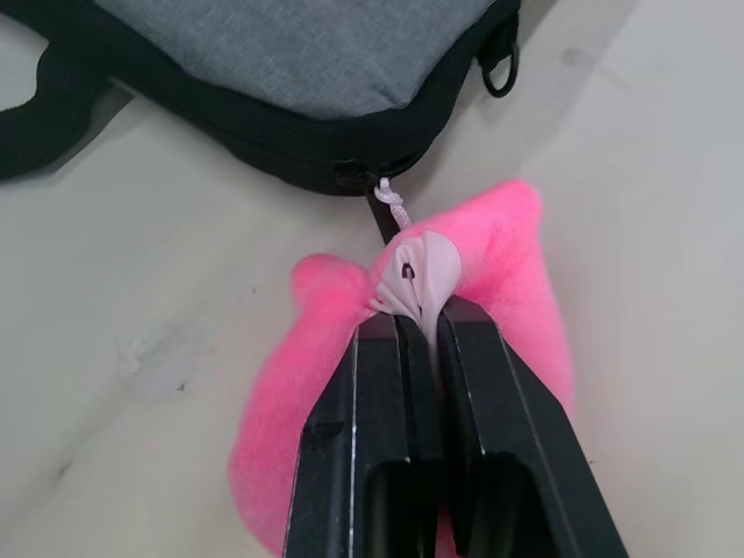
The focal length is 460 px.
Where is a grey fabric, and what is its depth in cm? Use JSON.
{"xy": [321, 58], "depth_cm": 11.7}
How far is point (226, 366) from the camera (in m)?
0.136
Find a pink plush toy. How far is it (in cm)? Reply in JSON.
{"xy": [492, 229], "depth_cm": 10.3}
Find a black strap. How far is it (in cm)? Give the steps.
Position in the image: (42, 128)
Opposite edges: (22, 105), (76, 144)
Size in the image = √((76 - 22)² + (144 - 105)²) = 67 px
Physical size ≈ 2.4 cm
Depth = focal length × physical size / size in the image = 460 × 2.4 / 67 = 16.5 cm
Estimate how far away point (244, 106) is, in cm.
12.1
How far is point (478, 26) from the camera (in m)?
0.127
